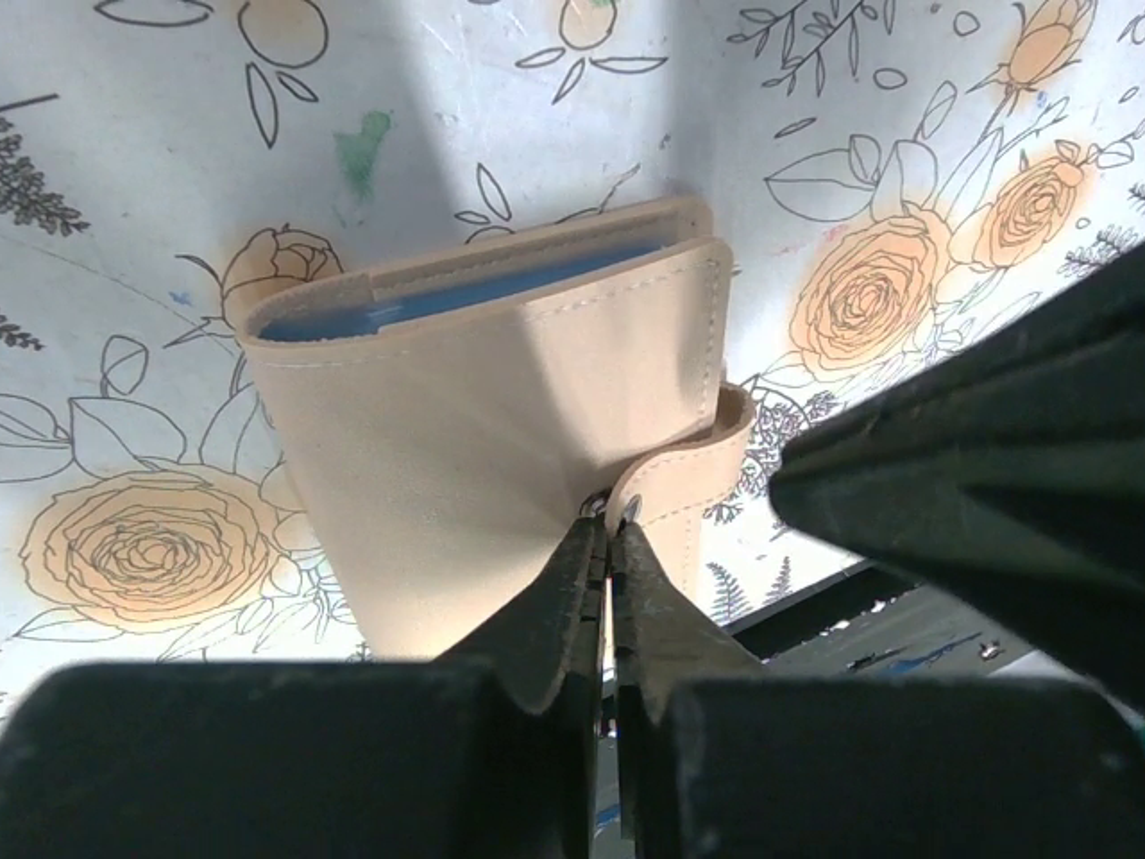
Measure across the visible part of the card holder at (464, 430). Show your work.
True span ≈ 7.6 cm
Opposite edges: (297, 485), (722, 386)
Apparent span = √((722 - 297)² + (485 - 386)²) = 436 px
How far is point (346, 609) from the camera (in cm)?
16.3
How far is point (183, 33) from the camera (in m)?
0.089
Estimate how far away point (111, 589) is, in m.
0.135
